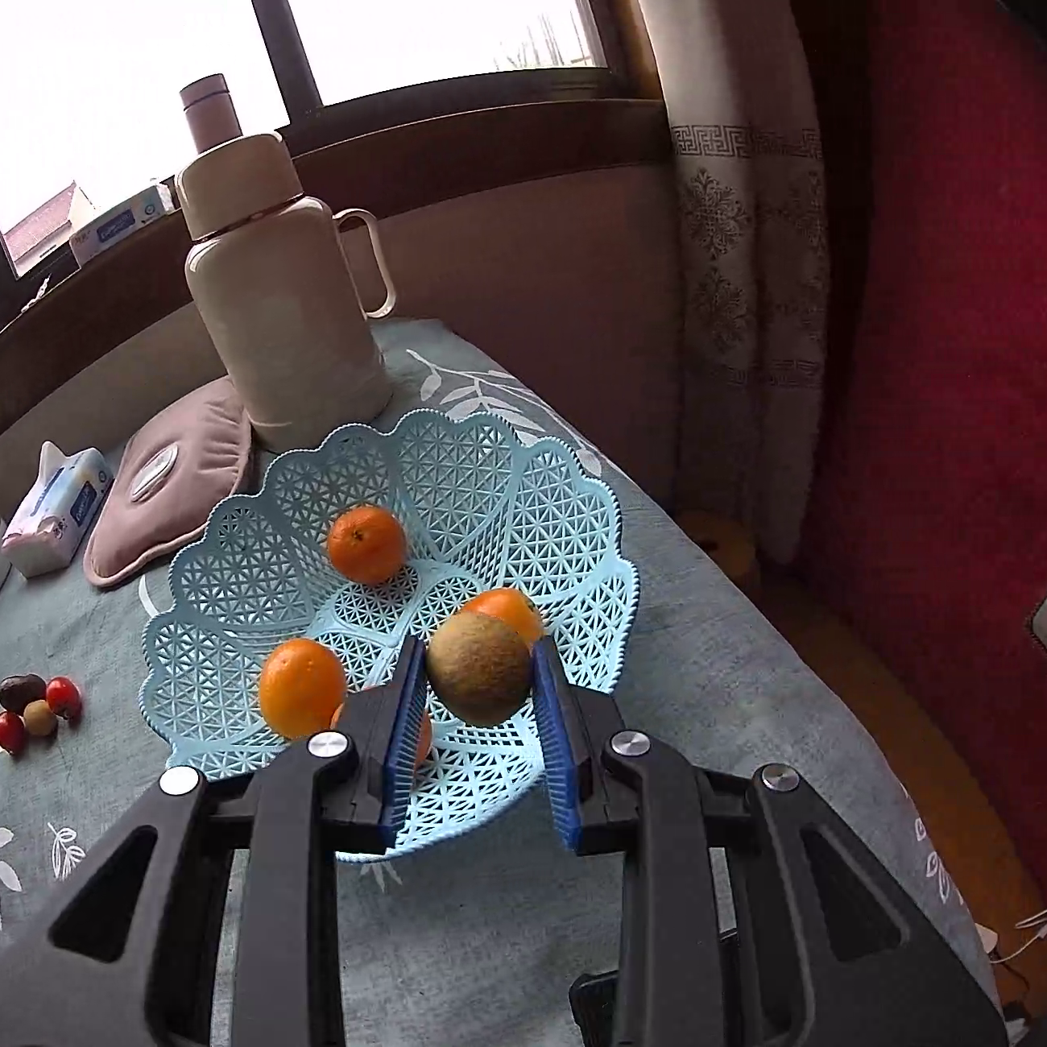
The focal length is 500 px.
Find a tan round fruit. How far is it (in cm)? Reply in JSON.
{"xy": [477, 667], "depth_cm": 10.8}
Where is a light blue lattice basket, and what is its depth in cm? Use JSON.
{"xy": [480, 492], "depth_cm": 25.3}
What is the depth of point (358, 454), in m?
0.267
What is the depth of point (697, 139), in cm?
49.2
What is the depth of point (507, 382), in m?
0.384
